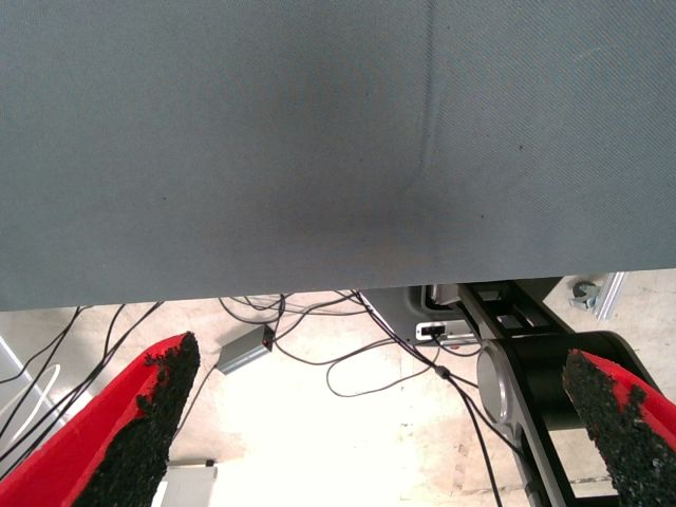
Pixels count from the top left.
Checking point (530,424) against point (435,180), the farther from the camera turns out to be point (530,424).
The camera sees point (40,24) at a depth of 157mm.
Point (341,319) sits deeper in the scene than point (409,340), by 350mm.
